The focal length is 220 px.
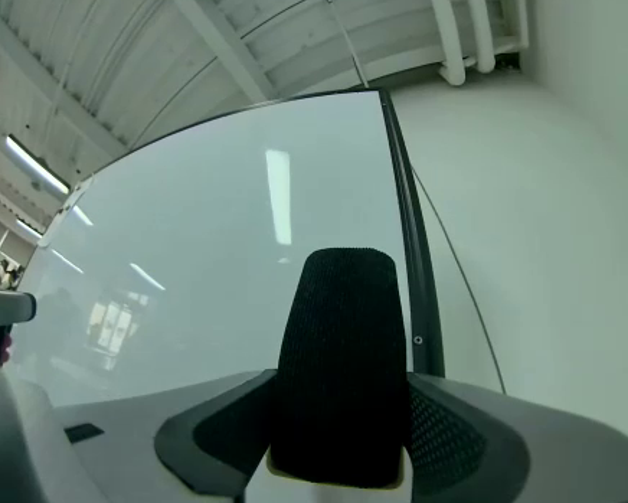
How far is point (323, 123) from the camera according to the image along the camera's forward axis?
35.9 centimetres

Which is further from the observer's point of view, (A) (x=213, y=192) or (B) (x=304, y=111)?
(B) (x=304, y=111)

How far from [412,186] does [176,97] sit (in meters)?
2.139

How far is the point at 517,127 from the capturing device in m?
0.598

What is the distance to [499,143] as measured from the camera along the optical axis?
60.8cm

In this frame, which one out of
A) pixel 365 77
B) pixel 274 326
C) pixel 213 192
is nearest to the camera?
pixel 274 326

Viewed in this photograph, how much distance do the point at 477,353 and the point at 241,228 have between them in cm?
50.1

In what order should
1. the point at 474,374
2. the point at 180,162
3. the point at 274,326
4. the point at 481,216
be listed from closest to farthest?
1. the point at 274,326
2. the point at 474,374
3. the point at 180,162
4. the point at 481,216

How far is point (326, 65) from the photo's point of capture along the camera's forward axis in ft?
4.066

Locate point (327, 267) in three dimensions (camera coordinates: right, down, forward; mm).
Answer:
(7, 9, 118)

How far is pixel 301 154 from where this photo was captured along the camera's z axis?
0.312m

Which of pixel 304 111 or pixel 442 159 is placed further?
pixel 442 159

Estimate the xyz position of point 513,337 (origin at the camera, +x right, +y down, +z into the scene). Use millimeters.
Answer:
(431, 188, 339)

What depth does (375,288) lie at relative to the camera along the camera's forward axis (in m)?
0.109

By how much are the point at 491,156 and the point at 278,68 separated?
147.2cm

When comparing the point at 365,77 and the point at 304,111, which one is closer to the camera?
the point at 304,111

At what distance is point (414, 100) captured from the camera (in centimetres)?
101.8

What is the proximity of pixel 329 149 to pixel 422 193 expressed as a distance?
47.3 centimetres

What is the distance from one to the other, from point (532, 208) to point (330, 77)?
1.342 metres

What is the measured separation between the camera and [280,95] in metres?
1.393

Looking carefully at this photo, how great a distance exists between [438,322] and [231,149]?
1.380 feet

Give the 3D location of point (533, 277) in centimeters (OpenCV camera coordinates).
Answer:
(52.9, 5.8, 37.2)

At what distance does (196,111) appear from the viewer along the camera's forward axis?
158.9cm
